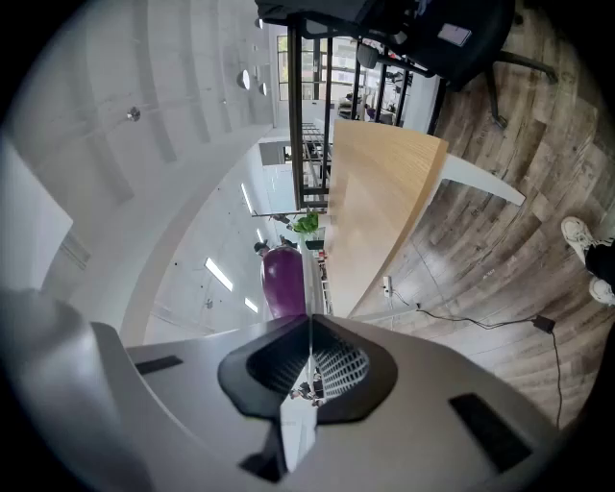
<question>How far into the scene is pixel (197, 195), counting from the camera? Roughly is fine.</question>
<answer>130 cm</answer>
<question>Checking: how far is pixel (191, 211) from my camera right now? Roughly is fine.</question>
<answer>121 cm</answer>
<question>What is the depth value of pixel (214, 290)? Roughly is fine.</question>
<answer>350 cm</answer>
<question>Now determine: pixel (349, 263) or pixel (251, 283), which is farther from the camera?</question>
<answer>pixel (251, 283)</answer>
